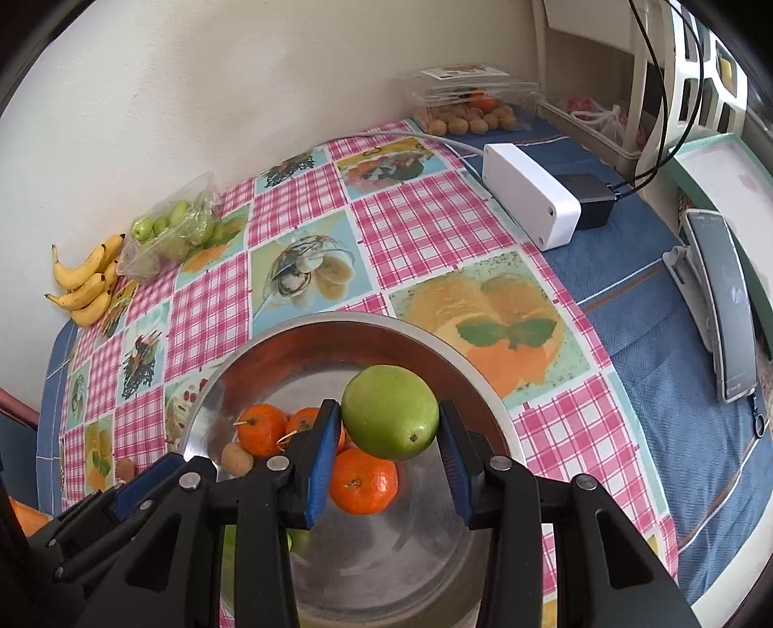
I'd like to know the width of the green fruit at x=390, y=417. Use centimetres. roughly 3.5cm
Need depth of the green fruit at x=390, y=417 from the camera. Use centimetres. roughly 9.9cm
